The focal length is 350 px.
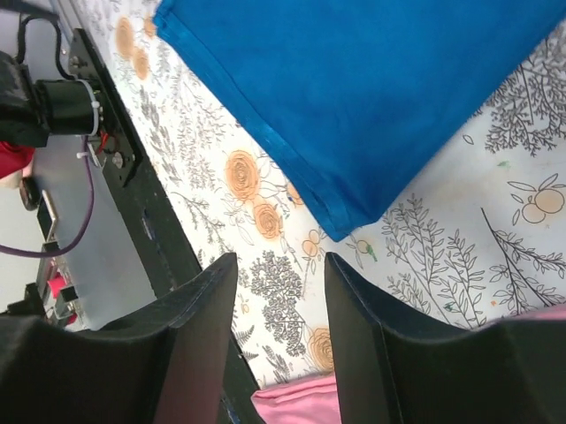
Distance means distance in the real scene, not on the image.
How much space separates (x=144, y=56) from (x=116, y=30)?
6.6cm

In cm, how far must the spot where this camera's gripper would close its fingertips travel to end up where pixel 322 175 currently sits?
7.4

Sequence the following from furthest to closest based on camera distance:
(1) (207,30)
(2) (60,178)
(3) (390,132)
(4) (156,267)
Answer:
(2) (60,178) > (4) (156,267) > (1) (207,30) > (3) (390,132)

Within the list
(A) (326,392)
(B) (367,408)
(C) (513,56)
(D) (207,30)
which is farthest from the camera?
(D) (207,30)

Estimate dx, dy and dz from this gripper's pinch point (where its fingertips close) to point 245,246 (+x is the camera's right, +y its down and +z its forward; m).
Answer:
(-0.030, 0.006, 0.137)

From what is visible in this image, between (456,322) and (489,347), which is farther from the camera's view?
(456,322)

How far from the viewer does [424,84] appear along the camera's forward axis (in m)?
0.158

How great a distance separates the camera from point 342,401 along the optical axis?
0.344 ft

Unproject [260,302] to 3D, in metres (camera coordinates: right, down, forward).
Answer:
(-0.019, 0.072, 0.288)

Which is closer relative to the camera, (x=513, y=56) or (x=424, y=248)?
(x=513, y=56)

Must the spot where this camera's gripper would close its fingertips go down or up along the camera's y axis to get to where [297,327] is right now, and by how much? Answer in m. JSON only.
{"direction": "down", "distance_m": 0.065}

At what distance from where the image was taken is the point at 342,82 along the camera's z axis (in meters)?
0.188

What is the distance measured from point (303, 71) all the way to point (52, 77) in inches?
20.48

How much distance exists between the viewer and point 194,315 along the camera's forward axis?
81mm

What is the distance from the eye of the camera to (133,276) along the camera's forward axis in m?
0.474

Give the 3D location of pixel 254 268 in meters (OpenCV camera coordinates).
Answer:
(-0.024, 0.043, 0.284)

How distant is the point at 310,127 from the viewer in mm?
208

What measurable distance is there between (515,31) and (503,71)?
15 mm

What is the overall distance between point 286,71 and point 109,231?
0.403 meters

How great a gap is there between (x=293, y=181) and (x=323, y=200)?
1.14 inches

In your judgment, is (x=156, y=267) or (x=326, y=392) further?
(x=156, y=267)

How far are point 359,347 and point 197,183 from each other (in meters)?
0.259

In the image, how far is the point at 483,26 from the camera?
5.46 inches

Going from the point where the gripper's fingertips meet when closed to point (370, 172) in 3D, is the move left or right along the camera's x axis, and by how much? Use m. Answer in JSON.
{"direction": "right", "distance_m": 0.047}

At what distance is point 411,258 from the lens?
7.38 inches

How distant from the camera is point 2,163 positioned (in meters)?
0.700

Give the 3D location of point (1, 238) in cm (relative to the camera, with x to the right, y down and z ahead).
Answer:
(-88.6, 7.0, 107.9)
